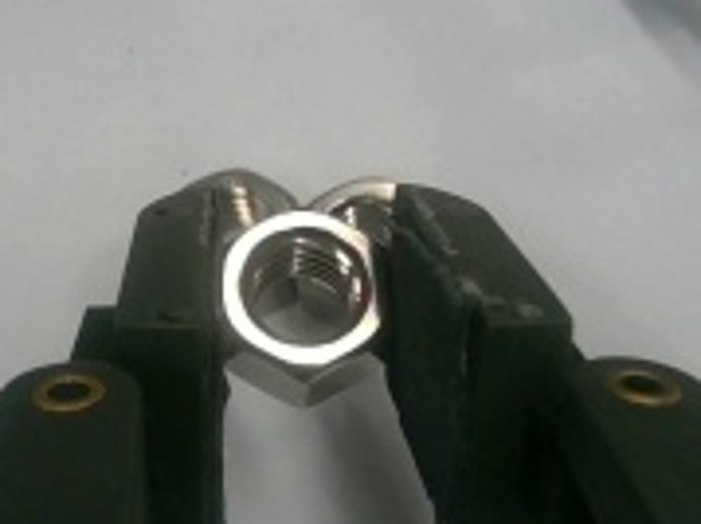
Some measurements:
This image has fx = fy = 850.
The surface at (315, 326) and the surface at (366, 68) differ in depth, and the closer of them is the surface at (315, 326).
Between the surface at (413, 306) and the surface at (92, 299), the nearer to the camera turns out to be the surface at (413, 306).
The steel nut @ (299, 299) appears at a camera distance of 118mm.
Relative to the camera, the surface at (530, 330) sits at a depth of 77mm.
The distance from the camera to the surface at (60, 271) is 139mm.
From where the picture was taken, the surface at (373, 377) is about 121mm away.
